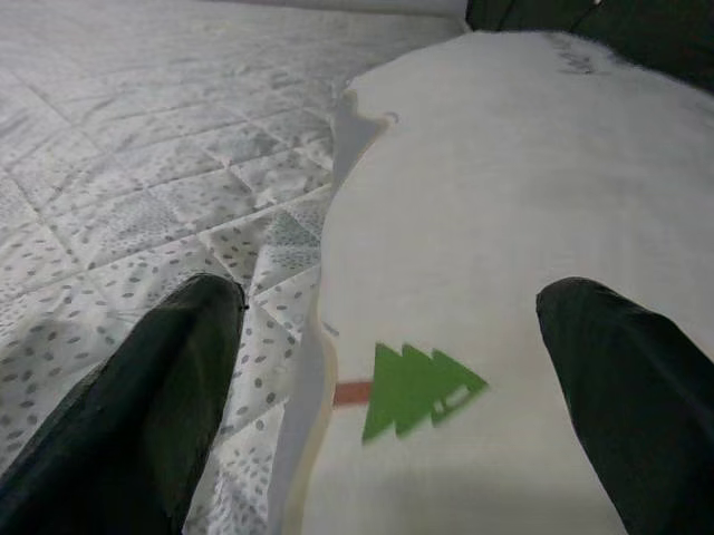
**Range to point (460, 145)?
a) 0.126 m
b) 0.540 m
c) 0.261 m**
c

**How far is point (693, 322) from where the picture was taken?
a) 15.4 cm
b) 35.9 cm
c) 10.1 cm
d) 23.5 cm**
a

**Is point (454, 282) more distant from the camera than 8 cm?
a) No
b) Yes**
b

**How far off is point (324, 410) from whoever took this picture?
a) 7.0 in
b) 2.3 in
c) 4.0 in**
a

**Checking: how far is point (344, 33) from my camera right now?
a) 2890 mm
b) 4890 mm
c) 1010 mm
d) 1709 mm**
c

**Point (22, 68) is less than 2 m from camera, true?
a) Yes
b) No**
a

